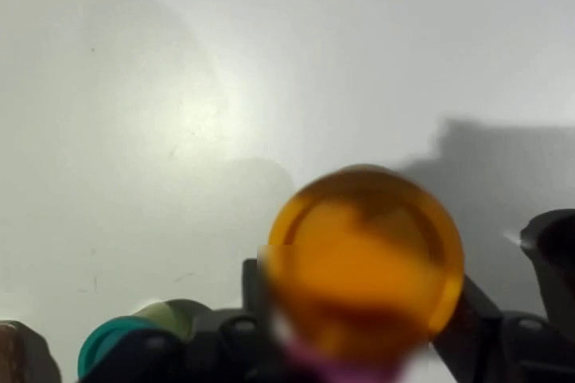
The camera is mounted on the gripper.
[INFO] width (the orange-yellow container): 5 cm
